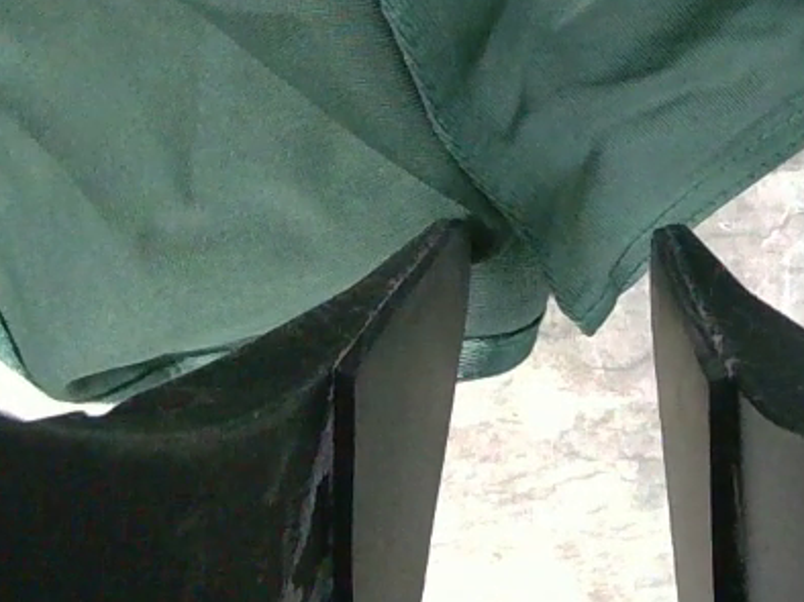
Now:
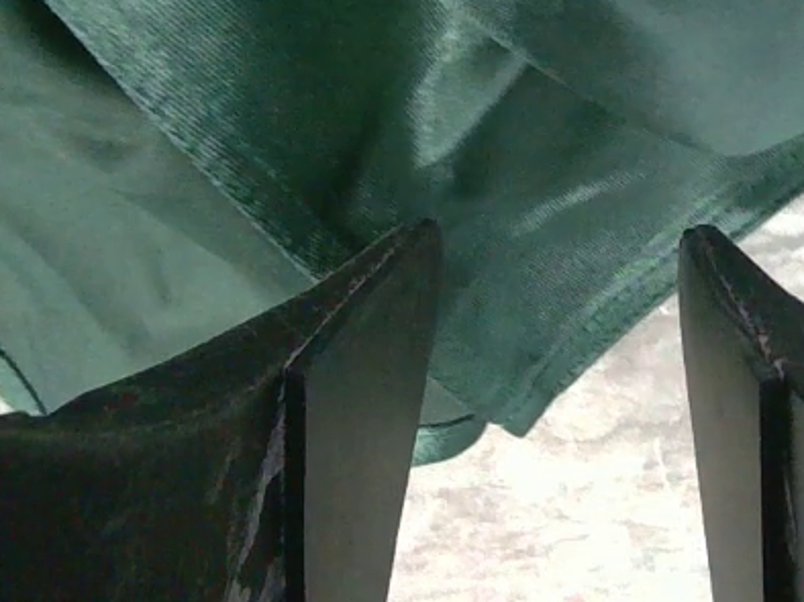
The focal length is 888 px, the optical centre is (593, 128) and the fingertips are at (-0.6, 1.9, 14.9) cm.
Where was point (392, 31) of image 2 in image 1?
out of view
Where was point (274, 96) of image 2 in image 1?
out of view
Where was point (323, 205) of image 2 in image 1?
[467, 62]
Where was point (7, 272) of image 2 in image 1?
out of view
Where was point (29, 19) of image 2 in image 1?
out of view
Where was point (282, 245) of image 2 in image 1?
[430, 103]
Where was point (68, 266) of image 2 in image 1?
[68, 147]
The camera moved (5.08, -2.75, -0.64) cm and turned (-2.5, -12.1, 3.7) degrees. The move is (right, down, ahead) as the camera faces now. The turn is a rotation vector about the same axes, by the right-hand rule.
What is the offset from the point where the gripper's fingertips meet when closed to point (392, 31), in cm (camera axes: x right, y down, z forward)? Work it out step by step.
In image 1: out of view, so can't triangulate
Estimated depth ≈ 13.8 cm
Right of the camera = (x − centre x) × depth / focal length = (392 − 593) × 13.8 / 888 = -3.1 cm
Down from the camera = (y − centre y) × depth / focal length = (31 − 128) × 13.8 / 888 = -1.5 cm
From the fingertips = (right, down, depth) − fingertips = (-3.1, -1.5, 13.8) − (-0.6, 1.9, 14.9) = (-2.5, -3.4, -1.1) cm
Between the fingers? no
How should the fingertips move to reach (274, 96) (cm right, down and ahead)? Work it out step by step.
In image 1: out of view, so can't triangulate
Estimated depth ≈ 13.2 cm
Right of the camera = (x − centre x) × depth / focal length = (274 − 593) × 13.2 / 888 = -4.7 cm
Down from the camera = (y − centre y) × depth / focal length = (96 − 128) × 13.2 / 888 = -0.5 cm
From the fingertips = (right, down, depth) − fingertips = (-4.7, -0.5, 13.2) − (-0.6, 1.9, 14.9) = (-4.1, -2.4, -1.7) cm
Between the fingers? no
